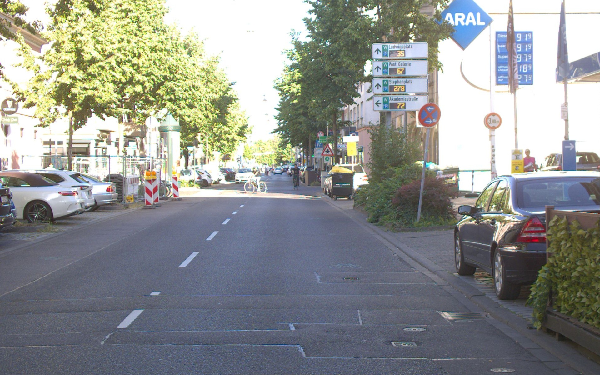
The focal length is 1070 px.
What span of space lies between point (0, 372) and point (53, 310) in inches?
143

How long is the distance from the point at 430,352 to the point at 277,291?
431 cm

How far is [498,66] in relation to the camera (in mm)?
46962

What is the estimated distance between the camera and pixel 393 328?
10.2 m

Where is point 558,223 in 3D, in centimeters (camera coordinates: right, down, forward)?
(234, 36, 961)

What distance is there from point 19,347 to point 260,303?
3350mm

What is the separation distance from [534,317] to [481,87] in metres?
37.1

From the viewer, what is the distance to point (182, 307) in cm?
1173

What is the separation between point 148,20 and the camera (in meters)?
54.9

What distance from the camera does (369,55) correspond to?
35722mm

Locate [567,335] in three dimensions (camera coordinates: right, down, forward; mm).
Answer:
(2320, 1296, 9210)

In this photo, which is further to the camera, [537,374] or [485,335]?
[485,335]

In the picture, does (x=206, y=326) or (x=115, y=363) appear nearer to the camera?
(x=115, y=363)

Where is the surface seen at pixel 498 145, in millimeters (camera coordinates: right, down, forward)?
(8774, -1674, 46942)

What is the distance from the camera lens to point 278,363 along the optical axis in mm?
8363

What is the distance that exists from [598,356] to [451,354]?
1.20 meters

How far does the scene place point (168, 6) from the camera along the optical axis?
52511mm

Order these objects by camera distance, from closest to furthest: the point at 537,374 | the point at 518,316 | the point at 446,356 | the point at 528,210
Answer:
the point at 537,374
the point at 446,356
the point at 518,316
the point at 528,210

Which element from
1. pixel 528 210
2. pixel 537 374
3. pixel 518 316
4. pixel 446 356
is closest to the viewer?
pixel 537 374

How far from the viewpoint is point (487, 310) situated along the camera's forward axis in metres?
11.7

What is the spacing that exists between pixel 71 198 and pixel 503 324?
65.7ft

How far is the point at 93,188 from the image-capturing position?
1246 inches

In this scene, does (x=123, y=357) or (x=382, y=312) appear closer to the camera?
(x=123, y=357)
